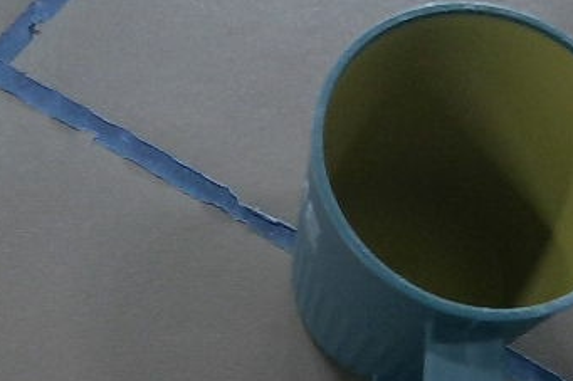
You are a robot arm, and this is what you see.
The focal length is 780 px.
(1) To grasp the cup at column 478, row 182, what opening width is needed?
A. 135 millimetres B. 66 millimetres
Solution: B
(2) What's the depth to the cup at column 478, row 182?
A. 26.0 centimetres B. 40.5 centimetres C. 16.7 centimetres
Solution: A
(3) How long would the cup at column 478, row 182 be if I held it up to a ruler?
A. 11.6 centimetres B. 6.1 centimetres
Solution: A
